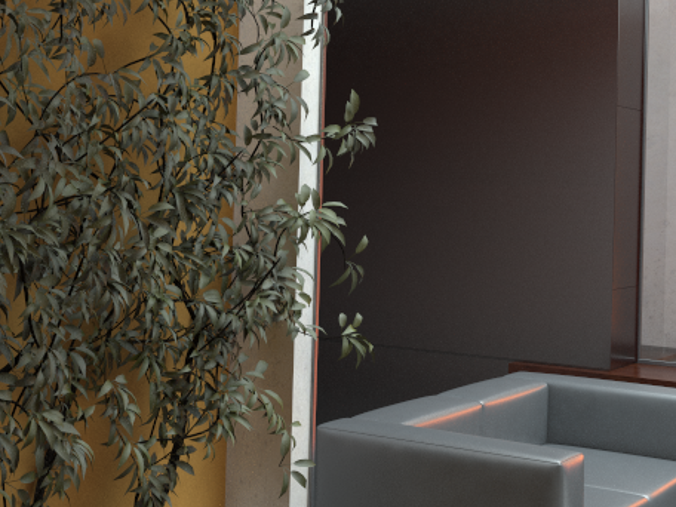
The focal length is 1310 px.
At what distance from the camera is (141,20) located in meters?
3.90

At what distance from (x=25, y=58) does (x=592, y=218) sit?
4468mm

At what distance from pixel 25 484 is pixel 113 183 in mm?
896

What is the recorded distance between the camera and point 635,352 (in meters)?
7.49

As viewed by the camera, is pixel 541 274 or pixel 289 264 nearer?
pixel 289 264

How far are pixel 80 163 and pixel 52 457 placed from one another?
0.92 meters

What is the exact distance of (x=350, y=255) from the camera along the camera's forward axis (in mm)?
7824

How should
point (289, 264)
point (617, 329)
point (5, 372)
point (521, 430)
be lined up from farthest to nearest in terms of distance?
point (617, 329), point (521, 430), point (289, 264), point (5, 372)

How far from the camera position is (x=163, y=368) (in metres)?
3.74

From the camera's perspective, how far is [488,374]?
7.44 meters

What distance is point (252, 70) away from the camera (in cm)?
384

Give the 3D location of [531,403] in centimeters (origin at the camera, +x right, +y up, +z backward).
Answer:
(84, -66, -602)

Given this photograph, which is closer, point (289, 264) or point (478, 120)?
point (289, 264)

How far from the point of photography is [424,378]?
300 inches

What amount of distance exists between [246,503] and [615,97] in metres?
3.56

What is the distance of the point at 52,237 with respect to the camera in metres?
2.91

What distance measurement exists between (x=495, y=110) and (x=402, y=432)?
121 inches

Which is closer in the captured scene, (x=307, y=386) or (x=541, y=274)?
(x=307, y=386)

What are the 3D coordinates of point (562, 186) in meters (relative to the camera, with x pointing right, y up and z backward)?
(1.19, 0.37, -7.19)

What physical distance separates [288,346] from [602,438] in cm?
229

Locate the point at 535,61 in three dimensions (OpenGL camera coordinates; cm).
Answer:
(107, 104, -724)

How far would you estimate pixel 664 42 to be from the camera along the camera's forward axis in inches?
291

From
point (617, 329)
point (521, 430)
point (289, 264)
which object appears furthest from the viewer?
point (617, 329)
